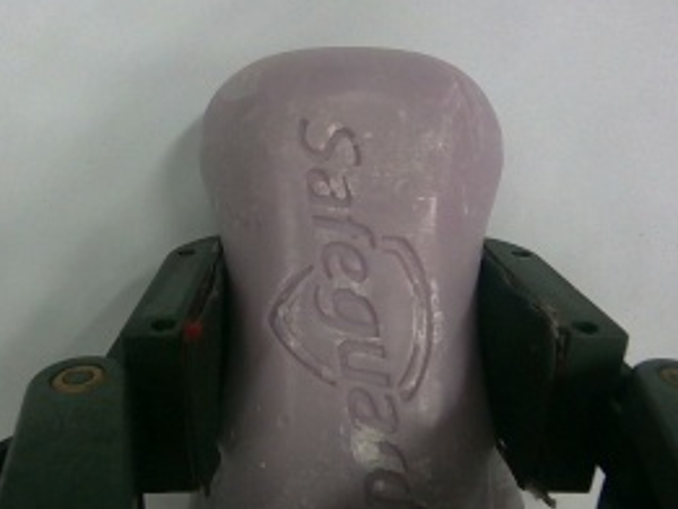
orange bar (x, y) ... not found
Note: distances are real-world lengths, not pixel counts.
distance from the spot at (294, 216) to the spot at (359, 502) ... 4.0 cm
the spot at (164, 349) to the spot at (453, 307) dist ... 4.2 cm
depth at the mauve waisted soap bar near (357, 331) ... 8.0 cm
